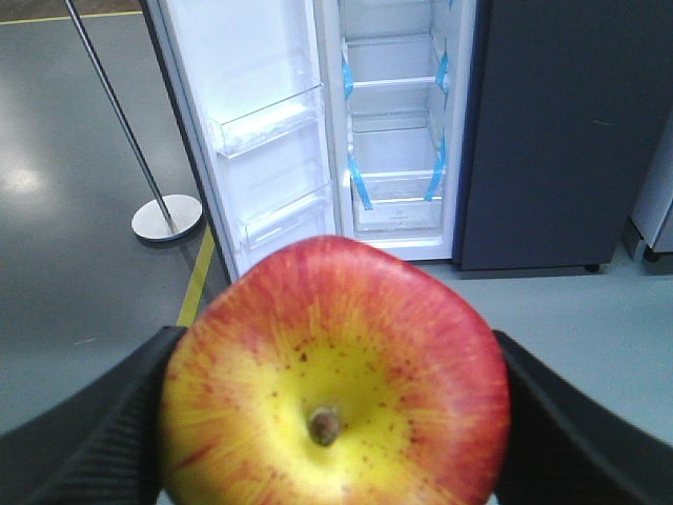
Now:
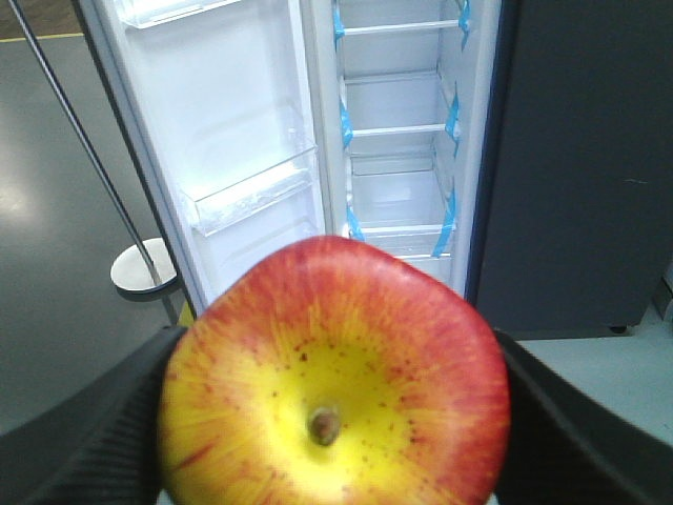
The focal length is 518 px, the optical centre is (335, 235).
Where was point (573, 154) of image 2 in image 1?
[546, 97]
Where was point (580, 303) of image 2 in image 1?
[557, 241]
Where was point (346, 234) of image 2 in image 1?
[347, 178]
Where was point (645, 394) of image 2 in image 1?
[612, 320]
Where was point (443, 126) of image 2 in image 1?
[434, 78]
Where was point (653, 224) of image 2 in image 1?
[619, 164]
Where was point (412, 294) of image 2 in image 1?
moved
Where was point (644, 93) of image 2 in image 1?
[606, 41]
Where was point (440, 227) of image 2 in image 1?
[431, 172]
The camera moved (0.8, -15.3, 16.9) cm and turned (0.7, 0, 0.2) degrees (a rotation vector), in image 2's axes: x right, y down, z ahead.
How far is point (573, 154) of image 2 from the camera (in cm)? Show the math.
In image 1: (546, 97)
Lens distortion: small
With the camera's turn undone = (546, 97) rotated by (-0.7, 0, -0.2) degrees = (545, 103)
Parallax in y = 103 - 154 = -51 px
Pixels from centre = 103 - 235 = -132 px
Depth = (focal length × move down - pixels from centre × move ahead) / parallax = (518 × (-15.3) - (-132) × 16.9) / (-51) = (-7925.4 - (-2230.8)) / (-51) = -5694.6 / (-51) = 111.7 cm
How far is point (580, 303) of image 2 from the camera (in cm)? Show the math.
In image 1: (557, 241)
Lens distortion: small
With the camera's turn undone = (557, 241) rotated by (-0.7, 0, -0.2) degrees = (557, 247)
Parallax in y = 247 - 303 = -56 px
Pixels from centre = 247 - 235 = 12 px
Depth = (focal length × move down - pixels from centre × move ahead) / parallax = (518 × (-15.3) - 12 × 16.9) / (-56) = (-7925.4 - 202.8) / (-56) = -8128.2 / (-56) = 145.1 cm
